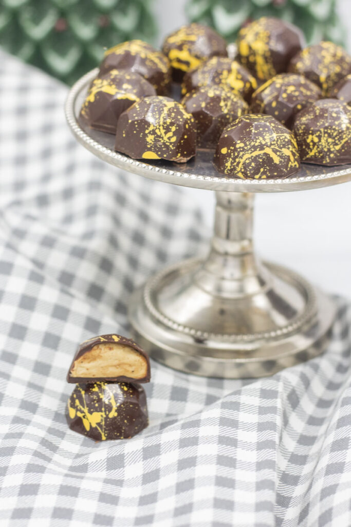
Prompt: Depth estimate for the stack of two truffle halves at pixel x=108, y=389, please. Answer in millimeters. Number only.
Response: 418

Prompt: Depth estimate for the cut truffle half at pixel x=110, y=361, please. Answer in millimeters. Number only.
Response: 413

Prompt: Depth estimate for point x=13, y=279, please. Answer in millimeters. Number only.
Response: 465

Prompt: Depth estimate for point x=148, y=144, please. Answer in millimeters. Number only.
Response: 416

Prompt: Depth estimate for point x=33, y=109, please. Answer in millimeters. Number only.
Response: 587

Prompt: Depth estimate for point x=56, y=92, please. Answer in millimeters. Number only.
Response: 593

